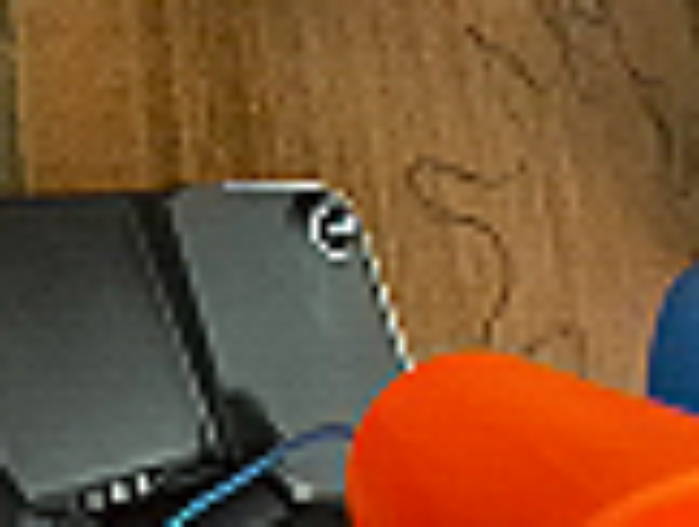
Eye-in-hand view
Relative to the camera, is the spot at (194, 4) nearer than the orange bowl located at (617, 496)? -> No.
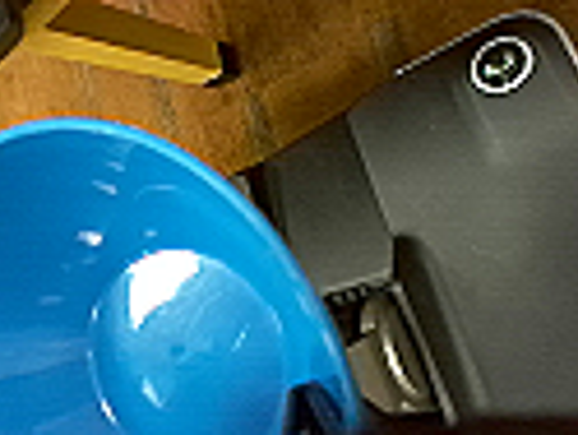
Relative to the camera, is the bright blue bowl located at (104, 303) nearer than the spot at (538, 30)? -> Yes.
